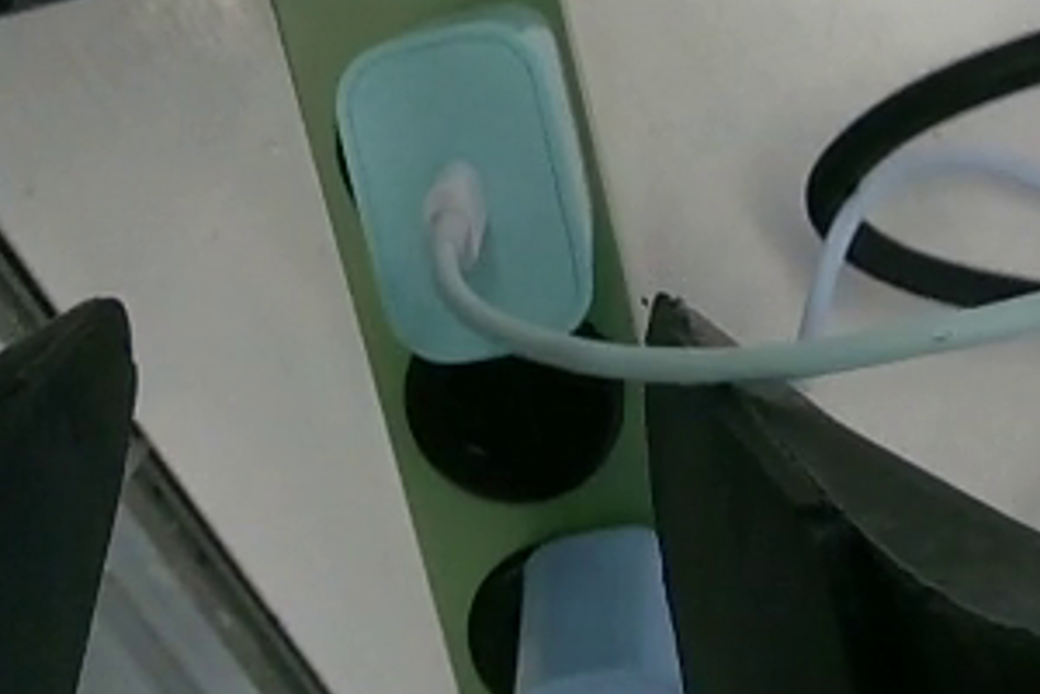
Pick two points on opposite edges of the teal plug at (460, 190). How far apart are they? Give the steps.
True span ≈ 3.1 cm
Opposite edges: (362, 215), (584, 160)
Span in the image = √((584 − 362)² + (215 − 160)²) = 229 px
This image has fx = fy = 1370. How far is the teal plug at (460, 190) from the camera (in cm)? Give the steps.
Distance = focal length × true span ÷ span in the image = 1370 × 3.1 ÷ 229 = 18.5 cm
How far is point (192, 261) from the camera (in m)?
0.26
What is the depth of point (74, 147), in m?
0.26
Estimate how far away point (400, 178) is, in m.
0.18
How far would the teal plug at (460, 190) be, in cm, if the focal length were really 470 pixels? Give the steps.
Distance = focal length × true span ÷ span in the image = 470 × 3.1 ÷ 229 = 6.4 cm
